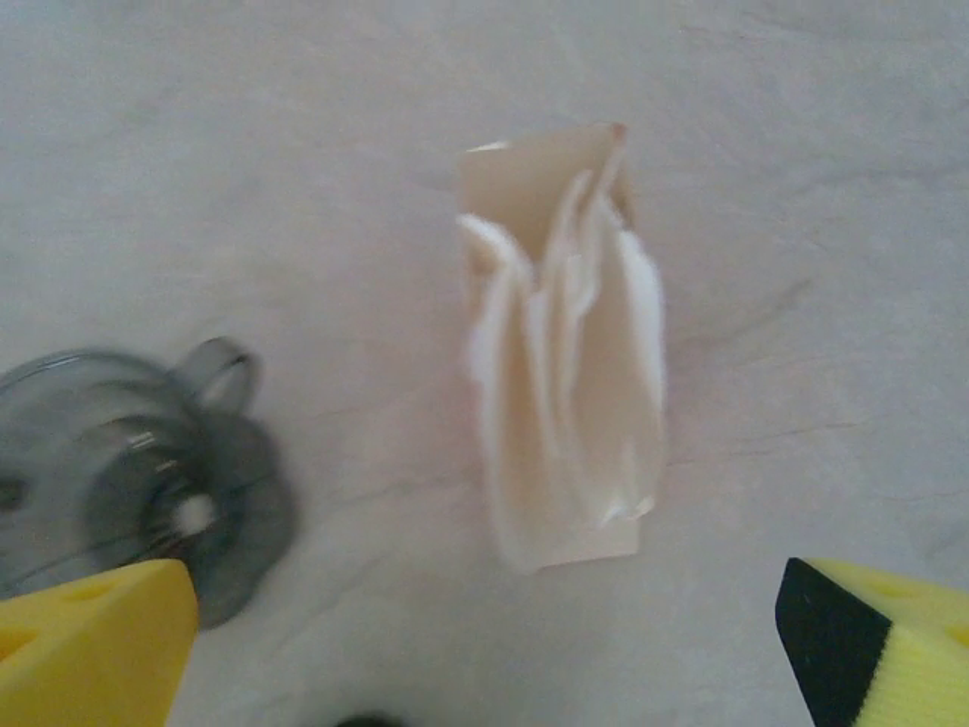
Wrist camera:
If the robot grabbed the folded coffee filter when it meant to grab the grey dripper, did it err to the left or right? right
Which arrow key, right or left, moves a cursor on this image from the grey dripper toward the folded coffee filter? right
